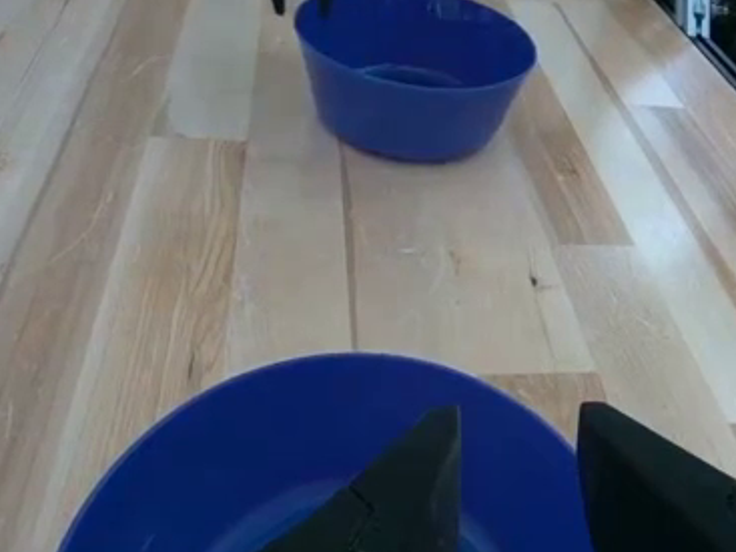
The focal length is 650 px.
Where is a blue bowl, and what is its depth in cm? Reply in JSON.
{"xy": [418, 59], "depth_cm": 37.6}
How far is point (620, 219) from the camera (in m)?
0.319
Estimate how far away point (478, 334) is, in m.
0.250
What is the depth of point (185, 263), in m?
0.250
